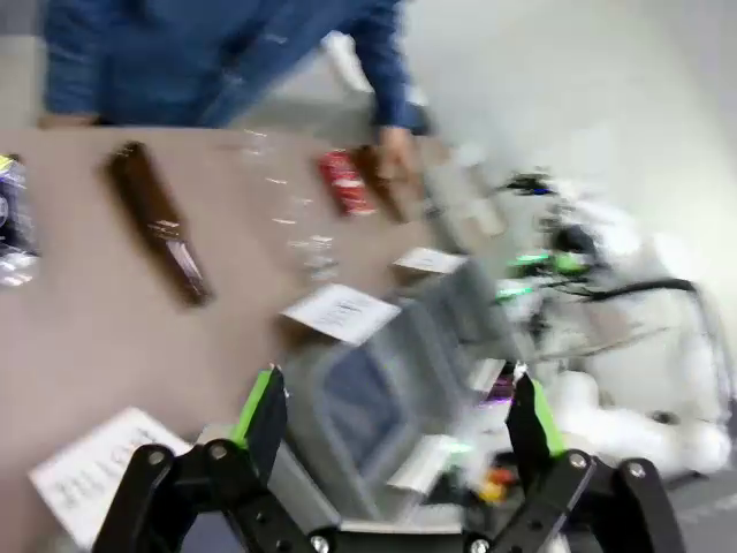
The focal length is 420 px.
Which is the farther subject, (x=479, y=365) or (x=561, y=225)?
(x=479, y=365)

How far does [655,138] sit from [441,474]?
332.7cm

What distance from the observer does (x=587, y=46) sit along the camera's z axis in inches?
109.20

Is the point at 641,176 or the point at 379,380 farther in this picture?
the point at 641,176

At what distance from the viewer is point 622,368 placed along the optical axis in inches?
120.67

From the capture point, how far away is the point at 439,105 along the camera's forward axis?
3.492 m

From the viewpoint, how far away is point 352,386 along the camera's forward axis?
610mm

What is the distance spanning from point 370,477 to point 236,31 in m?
0.632

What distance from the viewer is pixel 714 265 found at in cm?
269.4

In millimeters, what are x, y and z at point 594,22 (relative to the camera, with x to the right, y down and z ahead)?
(1913, -2200, 2670)

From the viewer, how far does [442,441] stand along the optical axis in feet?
1.953

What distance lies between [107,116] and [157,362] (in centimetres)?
37.8

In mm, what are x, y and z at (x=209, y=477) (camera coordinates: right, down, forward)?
(-38, 47, 88)

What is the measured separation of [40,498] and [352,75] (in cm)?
118.3

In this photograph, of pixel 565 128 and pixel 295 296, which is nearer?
pixel 295 296

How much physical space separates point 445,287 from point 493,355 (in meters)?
0.193

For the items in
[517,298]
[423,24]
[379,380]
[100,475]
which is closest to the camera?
[100,475]

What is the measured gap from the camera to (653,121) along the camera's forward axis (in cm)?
270.8

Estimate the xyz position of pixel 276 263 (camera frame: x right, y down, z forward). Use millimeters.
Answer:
(-131, -28, 586)

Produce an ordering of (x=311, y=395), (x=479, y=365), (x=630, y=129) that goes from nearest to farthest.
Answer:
(x=311, y=395) → (x=479, y=365) → (x=630, y=129)

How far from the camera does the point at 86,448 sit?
0.914ft

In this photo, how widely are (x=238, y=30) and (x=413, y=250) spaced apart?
61.9 cm

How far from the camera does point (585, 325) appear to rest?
2.740 m
